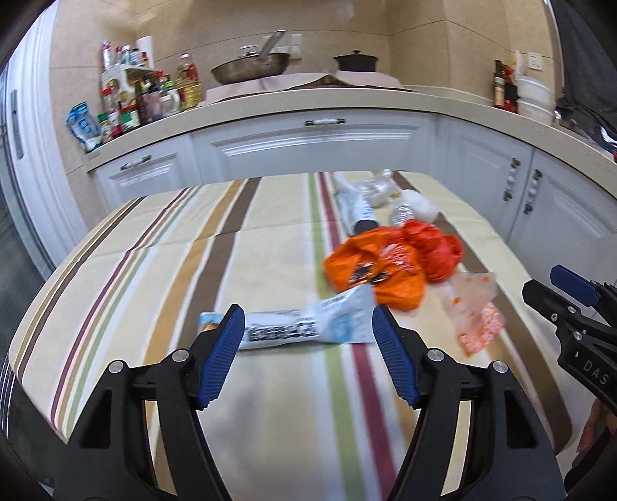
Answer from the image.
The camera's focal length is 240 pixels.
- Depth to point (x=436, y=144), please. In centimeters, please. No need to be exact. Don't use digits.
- seventy-one centimetres
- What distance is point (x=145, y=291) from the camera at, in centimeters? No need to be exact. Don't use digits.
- twenty-two centimetres
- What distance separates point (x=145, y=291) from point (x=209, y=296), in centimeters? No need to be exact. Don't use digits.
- nine centimetres
